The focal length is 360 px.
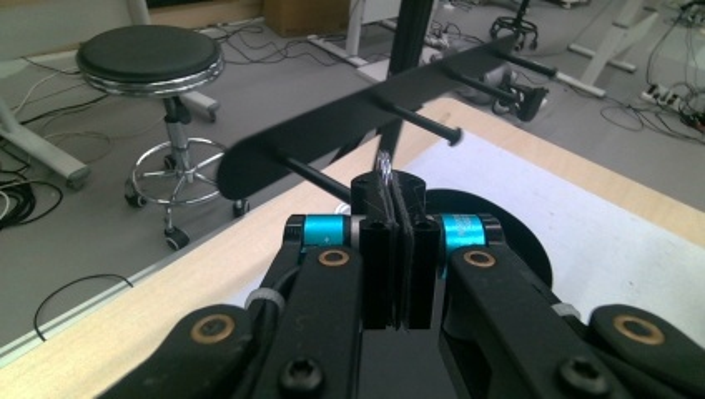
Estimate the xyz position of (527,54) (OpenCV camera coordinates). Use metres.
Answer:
(1.282, -1.067, 2.626)

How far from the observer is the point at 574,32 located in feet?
10.365

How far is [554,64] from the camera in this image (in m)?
2.555

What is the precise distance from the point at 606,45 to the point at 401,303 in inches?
106.55

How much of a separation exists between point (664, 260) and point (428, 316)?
1.401 ft

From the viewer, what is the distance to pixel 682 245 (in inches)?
15.72

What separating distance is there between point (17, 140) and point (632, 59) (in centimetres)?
374.1

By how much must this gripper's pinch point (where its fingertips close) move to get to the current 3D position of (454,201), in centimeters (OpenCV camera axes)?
(9.6, -0.5, 26.1)

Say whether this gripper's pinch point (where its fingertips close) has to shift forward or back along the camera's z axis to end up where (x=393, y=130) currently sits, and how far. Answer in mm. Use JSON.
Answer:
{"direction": "forward", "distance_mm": 106}

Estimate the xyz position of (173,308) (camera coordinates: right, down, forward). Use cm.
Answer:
(-14.5, 8.8, 29.0)

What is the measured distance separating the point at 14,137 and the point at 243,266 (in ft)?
4.654

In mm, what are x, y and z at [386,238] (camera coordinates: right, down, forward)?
(8, 9, 84)

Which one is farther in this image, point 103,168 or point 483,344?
point 103,168

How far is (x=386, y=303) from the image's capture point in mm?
88

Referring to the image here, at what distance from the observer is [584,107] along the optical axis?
84.21 inches

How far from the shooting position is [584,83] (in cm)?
228.4

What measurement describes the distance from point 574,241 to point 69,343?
18.38 inches

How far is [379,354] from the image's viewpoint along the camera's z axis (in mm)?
270

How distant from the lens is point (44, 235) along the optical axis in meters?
1.052

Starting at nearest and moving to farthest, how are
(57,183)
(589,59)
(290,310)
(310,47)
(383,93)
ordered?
(290,310)
(383,93)
(57,183)
(310,47)
(589,59)

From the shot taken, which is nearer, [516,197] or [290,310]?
[290,310]

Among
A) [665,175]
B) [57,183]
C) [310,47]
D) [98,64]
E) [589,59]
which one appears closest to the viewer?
[98,64]

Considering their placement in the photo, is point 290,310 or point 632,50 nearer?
point 290,310

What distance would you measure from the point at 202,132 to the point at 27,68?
3.200 ft

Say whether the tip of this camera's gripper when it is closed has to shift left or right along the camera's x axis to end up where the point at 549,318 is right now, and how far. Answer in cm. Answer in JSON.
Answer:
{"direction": "right", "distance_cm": 2.2}

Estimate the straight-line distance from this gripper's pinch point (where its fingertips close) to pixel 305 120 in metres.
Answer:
0.057

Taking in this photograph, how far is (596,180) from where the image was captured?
1.632ft
